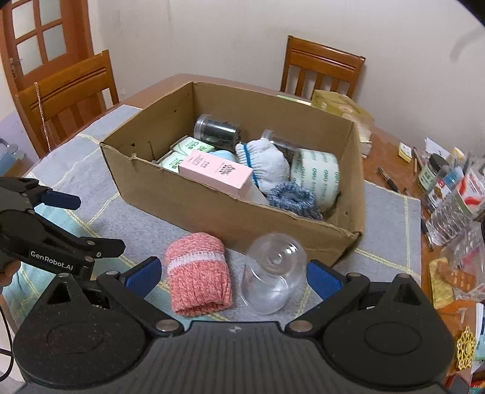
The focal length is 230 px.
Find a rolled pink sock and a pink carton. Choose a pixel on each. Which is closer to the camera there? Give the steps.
Rolled pink sock: pixel (197, 273), depth ≈ 21.2 cm
Pink carton: pixel (215, 173), depth ≈ 24.5 cm
Depths: 21.2 < 24.5
Closer: rolled pink sock
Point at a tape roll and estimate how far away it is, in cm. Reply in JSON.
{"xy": [315, 176], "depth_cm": 25.3}
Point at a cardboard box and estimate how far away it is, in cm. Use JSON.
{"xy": [188, 203], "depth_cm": 22.0}
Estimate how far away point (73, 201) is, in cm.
22.6
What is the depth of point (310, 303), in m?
0.230
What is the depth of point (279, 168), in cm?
29.5
